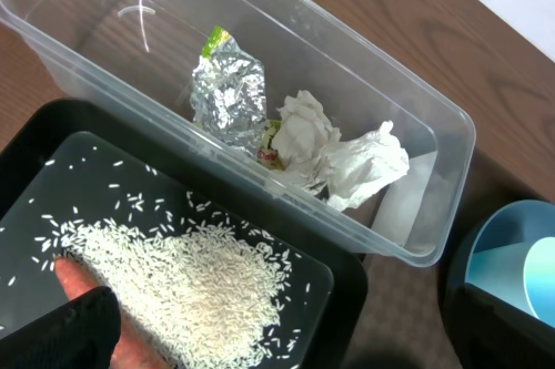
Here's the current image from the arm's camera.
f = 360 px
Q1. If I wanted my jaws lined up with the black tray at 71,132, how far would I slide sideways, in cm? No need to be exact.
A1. left by 16

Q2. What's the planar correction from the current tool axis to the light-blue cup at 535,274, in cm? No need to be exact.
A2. right by 23, down by 14

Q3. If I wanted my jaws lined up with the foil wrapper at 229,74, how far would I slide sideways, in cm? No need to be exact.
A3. left by 4

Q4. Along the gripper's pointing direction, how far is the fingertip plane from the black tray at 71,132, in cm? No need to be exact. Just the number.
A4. 19

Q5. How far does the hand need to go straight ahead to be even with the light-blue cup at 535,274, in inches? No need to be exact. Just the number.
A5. 7

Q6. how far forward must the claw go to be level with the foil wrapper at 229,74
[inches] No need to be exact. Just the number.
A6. 9

